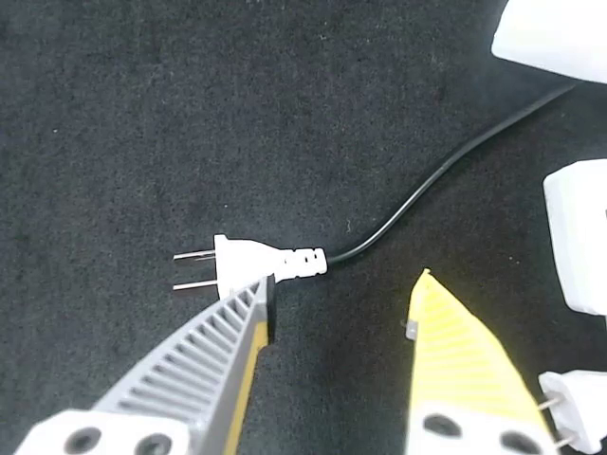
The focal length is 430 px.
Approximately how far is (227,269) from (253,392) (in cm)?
4.6

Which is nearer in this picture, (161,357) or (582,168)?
(161,357)

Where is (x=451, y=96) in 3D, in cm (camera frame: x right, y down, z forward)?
(6.0, -4.8, 16.4)

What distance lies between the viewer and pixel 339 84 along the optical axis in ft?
0.549

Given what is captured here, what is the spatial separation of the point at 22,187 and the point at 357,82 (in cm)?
13.6

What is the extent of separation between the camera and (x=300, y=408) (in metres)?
0.152

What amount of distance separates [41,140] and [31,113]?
13 mm

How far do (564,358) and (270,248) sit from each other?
0.357ft

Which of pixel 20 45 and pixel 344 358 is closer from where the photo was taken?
pixel 344 358

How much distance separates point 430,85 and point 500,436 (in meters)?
0.129

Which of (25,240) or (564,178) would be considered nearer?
(564,178)

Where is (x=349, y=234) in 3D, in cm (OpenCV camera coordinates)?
(2.1, 0.5, 15.9)

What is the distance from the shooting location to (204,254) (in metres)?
0.161

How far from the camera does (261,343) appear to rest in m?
0.116

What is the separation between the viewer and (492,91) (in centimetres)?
16.4

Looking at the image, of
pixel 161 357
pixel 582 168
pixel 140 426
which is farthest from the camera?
pixel 582 168

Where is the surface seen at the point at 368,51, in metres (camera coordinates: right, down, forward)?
(0.029, -0.066, 0.169)

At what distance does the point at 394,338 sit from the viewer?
15.4 centimetres

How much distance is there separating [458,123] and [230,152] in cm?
8.7

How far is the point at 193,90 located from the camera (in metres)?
0.170

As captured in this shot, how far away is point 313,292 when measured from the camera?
15.7cm

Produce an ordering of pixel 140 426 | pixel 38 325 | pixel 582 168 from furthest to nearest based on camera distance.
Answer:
pixel 38 325
pixel 582 168
pixel 140 426

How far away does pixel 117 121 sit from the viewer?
170 millimetres
